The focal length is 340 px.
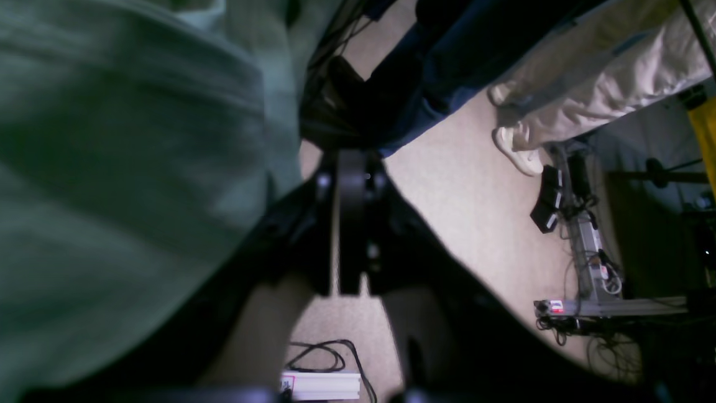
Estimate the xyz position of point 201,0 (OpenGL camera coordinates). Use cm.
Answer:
(-6.7, 8.5, -14.2)

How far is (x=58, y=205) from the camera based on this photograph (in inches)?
4.21

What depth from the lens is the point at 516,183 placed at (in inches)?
59.41

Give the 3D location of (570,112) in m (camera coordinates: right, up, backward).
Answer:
(0.800, 0.334, -1.291)

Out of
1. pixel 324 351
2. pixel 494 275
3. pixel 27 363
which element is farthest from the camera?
pixel 494 275

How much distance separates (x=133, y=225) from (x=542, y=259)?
1.61 metres

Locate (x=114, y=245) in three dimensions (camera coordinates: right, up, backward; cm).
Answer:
(-8.2, -1.5, -11.2)

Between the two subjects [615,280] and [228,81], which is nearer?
[228,81]

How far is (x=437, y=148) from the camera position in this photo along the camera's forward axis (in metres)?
1.34

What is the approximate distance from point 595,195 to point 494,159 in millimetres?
662

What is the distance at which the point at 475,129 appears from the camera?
1.48 m

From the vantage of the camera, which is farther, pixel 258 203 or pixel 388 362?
pixel 388 362

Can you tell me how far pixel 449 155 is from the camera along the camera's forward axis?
1357 mm

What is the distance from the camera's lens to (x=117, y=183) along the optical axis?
0.380 feet

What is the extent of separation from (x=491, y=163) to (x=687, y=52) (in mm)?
672

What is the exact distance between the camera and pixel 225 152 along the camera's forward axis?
0.13m

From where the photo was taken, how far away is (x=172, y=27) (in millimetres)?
122

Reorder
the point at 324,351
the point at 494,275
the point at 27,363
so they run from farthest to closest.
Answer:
the point at 494,275, the point at 324,351, the point at 27,363

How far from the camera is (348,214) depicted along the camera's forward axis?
98 millimetres

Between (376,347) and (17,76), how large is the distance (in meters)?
1.04

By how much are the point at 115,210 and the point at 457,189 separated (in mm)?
1298

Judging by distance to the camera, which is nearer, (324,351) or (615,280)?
(324,351)

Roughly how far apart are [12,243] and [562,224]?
183.8 centimetres
